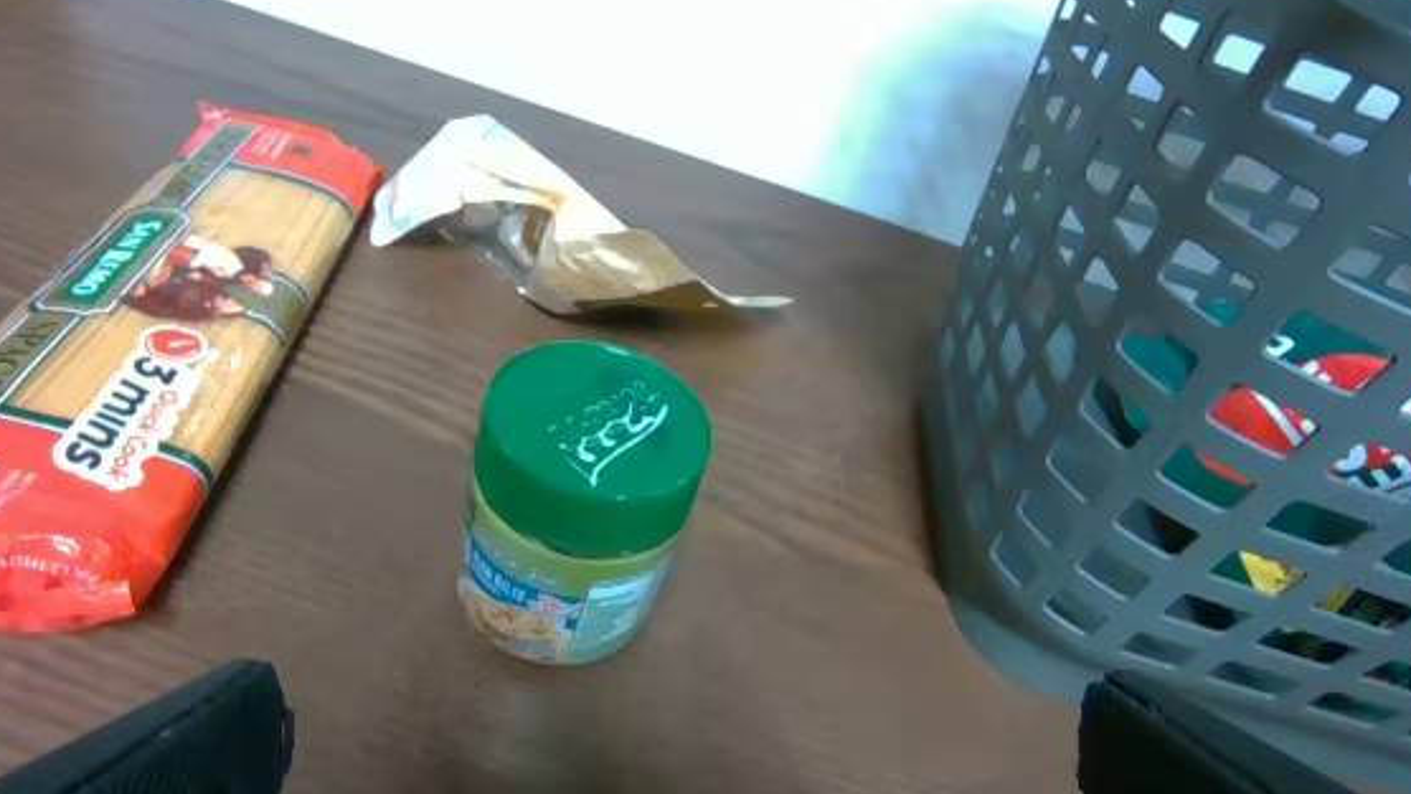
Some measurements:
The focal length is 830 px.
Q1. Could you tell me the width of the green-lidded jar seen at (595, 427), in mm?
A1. Something like 58 millimeters.

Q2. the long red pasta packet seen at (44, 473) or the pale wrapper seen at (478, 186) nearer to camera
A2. The long red pasta packet is closer to the camera.

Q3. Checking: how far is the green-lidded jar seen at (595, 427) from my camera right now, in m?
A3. Looks like 0.227 meters.

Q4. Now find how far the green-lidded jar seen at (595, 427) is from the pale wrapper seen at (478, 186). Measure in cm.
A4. approx 22.8 centimeters

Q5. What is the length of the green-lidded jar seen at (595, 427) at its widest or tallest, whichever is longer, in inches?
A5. close to 4.0 inches

